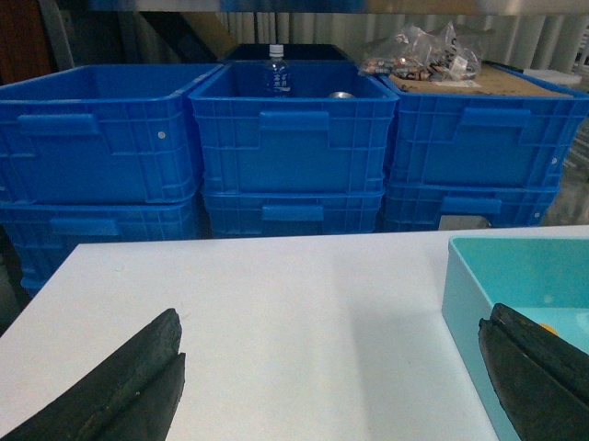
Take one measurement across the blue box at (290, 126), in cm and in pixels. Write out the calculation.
Real size ≈ 28.8 cm
Edge pixels: (200, 127), (389, 126)
Apparent size = sqrt((389 - 200)^2 + (127 - 126)^2) = 189 px
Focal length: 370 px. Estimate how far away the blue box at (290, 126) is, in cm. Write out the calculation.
Depth = focal length * real size / apparent size = 370 * 28.8 / 189 = 56.4 cm
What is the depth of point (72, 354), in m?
0.398
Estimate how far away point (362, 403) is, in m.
0.345
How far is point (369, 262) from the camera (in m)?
0.544
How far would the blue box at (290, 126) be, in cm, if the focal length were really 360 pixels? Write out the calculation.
Depth = focal length * real size / apparent size = 360 * 28.8 / 189 = 54.9 cm
